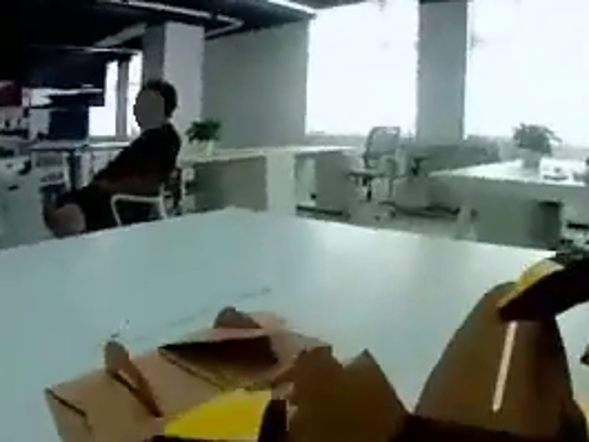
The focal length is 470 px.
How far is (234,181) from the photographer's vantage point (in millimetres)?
4197

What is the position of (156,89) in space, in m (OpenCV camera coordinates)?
(-0.823, -0.725, 2.571)

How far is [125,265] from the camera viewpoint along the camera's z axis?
2.694ft

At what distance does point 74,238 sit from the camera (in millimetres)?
1014

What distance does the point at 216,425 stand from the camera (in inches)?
3.67

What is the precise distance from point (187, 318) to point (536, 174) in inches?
91.37

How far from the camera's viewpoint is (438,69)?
4436 mm

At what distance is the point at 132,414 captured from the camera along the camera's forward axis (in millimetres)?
245

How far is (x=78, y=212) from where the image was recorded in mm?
2255

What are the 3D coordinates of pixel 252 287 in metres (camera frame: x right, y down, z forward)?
(-0.066, 0.100, 0.708)

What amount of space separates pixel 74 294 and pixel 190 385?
47.5cm

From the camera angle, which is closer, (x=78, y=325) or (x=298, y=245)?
(x=78, y=325)

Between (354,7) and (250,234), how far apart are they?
15.058 ft

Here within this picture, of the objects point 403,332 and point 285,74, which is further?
point 285,74

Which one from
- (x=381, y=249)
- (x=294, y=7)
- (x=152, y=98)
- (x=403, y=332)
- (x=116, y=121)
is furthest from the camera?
(x=116, y=121)

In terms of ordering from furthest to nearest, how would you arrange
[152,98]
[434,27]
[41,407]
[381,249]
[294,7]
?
[294,7] → [434,27] → [152,98] → [381,249] → [41,407]

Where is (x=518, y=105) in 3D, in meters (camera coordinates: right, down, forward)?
(2.111, -1.105, 4.014)

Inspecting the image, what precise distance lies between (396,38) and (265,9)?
1688 millimetres

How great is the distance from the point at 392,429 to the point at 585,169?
8.688 ft

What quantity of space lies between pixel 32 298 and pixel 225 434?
0.680m

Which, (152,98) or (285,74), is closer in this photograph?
(152,98)

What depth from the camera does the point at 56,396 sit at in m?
0.259

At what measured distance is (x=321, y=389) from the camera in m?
0.201
